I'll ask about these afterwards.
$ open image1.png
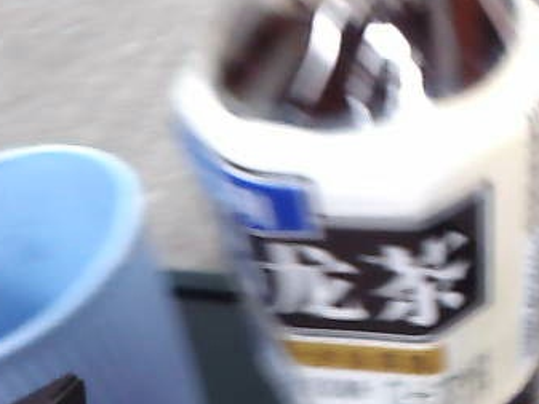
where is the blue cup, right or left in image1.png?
Left
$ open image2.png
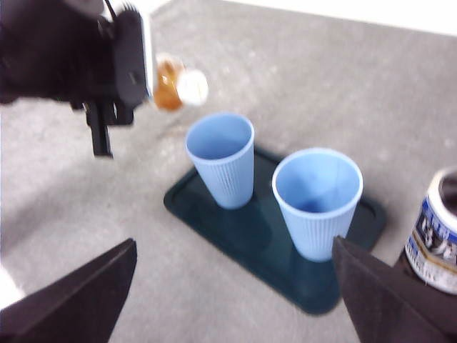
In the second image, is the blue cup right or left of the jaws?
Right
